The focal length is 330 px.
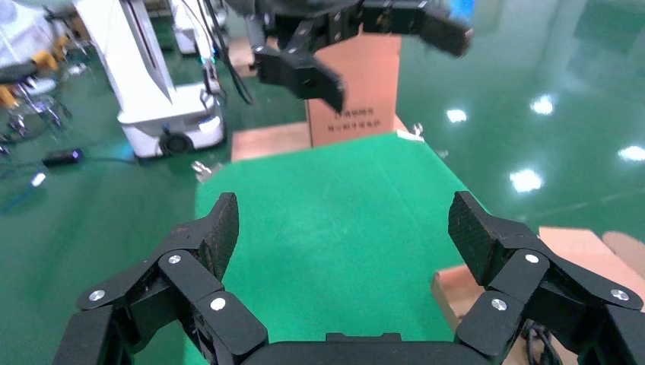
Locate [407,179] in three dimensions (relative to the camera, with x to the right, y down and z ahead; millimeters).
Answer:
(196, -17, 789)

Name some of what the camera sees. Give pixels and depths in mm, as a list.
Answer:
- box wall (457,285): 550 mm
- large brown carton (357,84): 1437 mm

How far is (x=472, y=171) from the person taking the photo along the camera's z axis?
1650 millimetres

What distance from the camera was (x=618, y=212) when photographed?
1388mm

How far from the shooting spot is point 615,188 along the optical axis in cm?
149.7

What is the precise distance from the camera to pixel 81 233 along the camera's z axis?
1.663 m

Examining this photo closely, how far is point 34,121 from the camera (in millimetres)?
2680

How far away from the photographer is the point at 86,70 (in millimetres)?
3597

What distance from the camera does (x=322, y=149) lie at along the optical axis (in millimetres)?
908

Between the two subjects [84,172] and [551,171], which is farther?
[84,172]

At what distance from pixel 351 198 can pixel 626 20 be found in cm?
390.1

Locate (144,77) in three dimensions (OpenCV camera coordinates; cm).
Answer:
(-103.4, -62.7, 189.5)

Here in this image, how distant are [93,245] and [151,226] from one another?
0.275 m

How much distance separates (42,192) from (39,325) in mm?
980

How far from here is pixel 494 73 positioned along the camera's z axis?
8.097 feet

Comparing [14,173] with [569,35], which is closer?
[14,173]

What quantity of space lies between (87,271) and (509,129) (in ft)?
7.521

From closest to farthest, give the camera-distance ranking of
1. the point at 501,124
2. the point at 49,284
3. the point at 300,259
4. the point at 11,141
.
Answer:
the point at 300,259 < the point at 49,284 < the point at 501,124 < the point at 11,141
